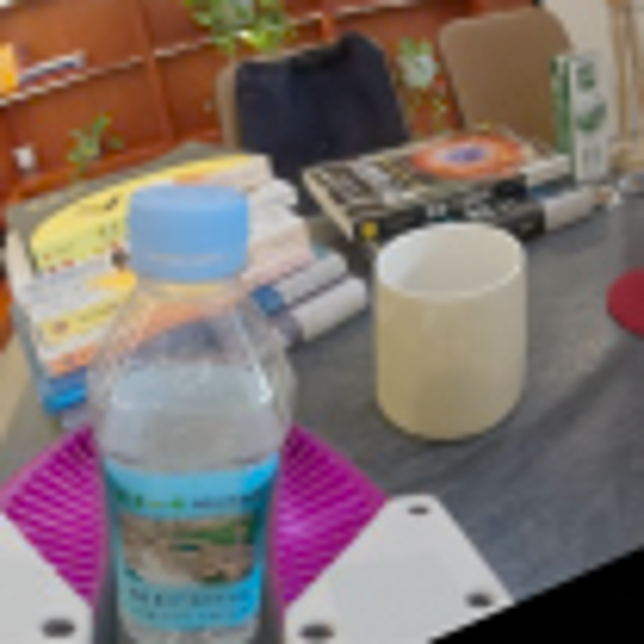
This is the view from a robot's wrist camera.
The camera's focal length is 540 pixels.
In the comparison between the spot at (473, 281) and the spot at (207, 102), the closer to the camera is the spot at (473, 281).
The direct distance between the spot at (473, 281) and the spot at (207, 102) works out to 91.4 inches.
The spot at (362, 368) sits 13.7 inches from the camera.
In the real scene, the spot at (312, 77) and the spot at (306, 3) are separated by 59.9 inches, point to point.
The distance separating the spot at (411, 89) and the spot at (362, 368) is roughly 91.7 inches.
